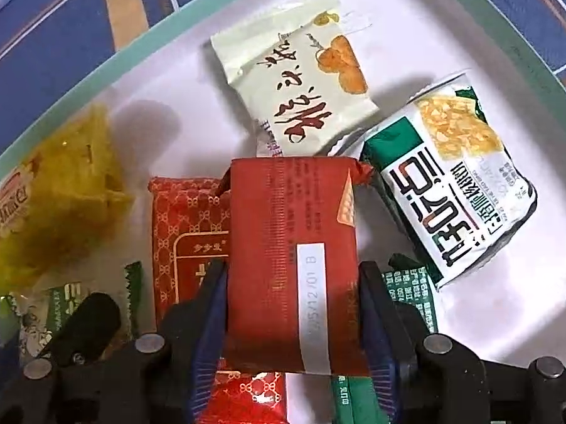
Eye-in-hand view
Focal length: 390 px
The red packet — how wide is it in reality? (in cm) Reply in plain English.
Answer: The true width of the red packet is 3.7 centimetres.
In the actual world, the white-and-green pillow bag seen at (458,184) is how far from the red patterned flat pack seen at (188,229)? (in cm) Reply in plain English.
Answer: A string stretched from the white-and-green pillow bag to the red patterned flat pack would measure 10.8 centimetres.
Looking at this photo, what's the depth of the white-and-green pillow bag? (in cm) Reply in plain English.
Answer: The distance from the camera to the white-and-green pillow bag is 12.5 centimetres.
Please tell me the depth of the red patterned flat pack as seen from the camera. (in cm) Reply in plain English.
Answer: The z-distance from the camera to the red patterned flat pack is 15.6 centimetres.
